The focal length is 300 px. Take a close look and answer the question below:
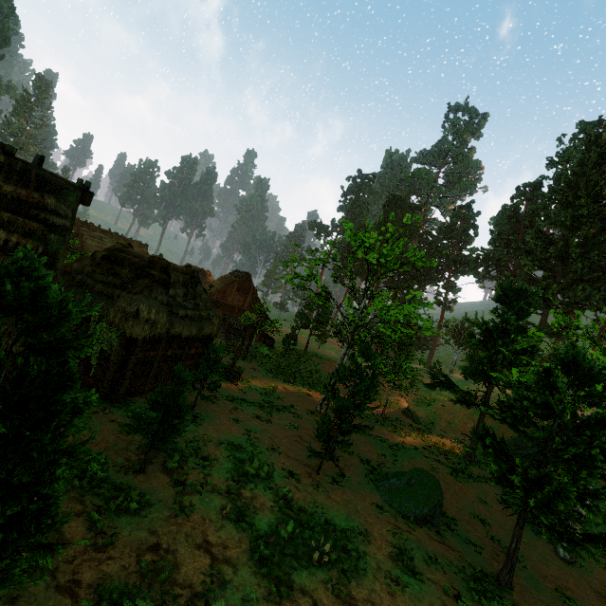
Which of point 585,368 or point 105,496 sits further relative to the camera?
point 585,368

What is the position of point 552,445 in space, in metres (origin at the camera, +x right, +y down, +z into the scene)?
(9.07, 5.18, 11.06)

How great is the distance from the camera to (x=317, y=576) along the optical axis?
8.44 meters

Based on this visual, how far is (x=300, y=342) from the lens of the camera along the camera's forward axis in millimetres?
49444

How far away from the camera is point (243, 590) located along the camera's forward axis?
734 centimetres

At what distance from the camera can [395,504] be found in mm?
13308

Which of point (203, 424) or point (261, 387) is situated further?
point (261, 387)

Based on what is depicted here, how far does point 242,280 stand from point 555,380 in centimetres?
3245

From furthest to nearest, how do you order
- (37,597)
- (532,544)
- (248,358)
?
(248,358), (532,544), (37,597)

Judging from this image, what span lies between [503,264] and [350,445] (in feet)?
143

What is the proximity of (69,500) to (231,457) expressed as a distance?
5.64 meters

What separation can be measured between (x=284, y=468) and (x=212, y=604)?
21.6 feet

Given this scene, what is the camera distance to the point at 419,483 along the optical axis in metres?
14.2

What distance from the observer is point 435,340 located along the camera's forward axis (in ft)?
171

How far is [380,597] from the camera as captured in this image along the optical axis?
27.7 feet

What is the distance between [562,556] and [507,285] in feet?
53.8

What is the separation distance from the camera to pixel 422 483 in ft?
46.6

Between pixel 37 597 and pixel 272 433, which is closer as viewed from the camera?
pixel 37 597

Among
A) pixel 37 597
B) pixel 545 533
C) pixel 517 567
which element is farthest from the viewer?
pixel 517 567

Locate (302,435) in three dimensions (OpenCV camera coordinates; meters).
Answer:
(-0.06, 7.59, 17.34)

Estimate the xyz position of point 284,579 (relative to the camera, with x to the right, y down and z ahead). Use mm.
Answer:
(-502, 7281, 7984)

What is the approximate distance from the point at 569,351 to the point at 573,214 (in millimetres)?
35136

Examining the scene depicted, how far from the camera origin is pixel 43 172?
33.2 ft
